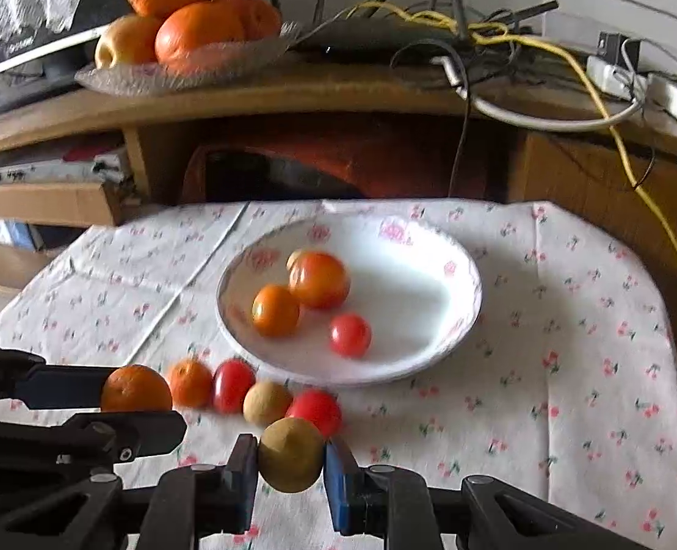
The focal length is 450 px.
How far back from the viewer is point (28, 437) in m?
0.097

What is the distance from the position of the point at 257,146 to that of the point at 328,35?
156mm

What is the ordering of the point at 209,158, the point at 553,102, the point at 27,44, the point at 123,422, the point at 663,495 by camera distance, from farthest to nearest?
1. the point at 27,44
2. the point at 209,158
3. the point at 553,102
4. the point at 663,495
5. the point at 123,422

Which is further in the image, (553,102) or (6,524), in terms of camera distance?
(553,102)

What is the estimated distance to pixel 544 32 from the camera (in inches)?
21.68

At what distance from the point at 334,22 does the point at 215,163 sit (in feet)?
0.790

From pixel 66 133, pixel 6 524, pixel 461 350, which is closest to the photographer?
pixel 6 524

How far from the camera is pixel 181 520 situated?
6.6 cm

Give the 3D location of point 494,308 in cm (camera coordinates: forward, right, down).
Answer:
(32.6, 11.7, 2.2)

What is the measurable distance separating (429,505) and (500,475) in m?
0.172

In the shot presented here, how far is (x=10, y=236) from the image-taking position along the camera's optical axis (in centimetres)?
71.9

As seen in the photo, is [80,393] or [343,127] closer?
[80,393]

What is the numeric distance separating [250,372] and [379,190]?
10.29 inches

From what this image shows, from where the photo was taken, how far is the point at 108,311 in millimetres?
351

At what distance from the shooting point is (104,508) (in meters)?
0.066

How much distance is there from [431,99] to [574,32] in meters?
0.379

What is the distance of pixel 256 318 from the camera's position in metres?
0.293

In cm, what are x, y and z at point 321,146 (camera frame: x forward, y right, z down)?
(47.9, -1.6, -14.0)

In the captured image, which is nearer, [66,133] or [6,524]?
[6,524]

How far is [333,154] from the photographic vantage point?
468 mm

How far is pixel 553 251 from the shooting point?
1.169 feet

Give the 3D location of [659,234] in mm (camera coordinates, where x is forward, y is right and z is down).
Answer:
(346, 300, -50)

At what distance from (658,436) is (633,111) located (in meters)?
0.273
